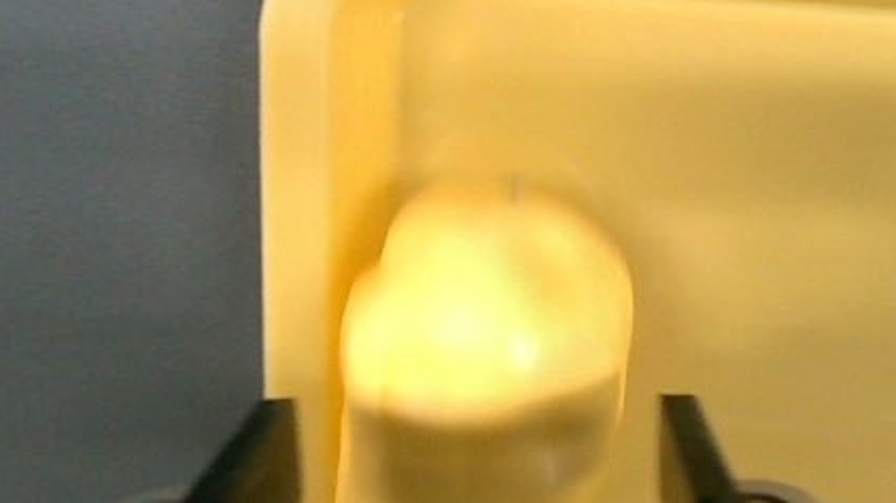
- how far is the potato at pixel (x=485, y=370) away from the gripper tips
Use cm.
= 2.1
